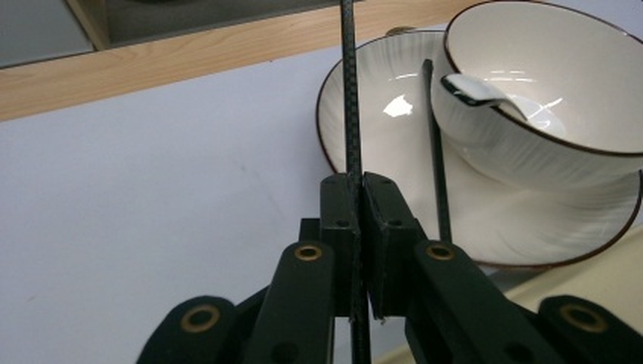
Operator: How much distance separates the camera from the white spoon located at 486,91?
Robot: ~12 cm.
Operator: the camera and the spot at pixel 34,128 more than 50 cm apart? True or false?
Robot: False.
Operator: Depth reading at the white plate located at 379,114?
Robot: ~22 cm.
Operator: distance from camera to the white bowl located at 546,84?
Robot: ~20 cm.
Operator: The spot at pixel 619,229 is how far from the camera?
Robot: ~15 cm.
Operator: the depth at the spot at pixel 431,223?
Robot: ~18 cm.
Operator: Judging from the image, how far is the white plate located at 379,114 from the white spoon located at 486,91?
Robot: ~11 cm.
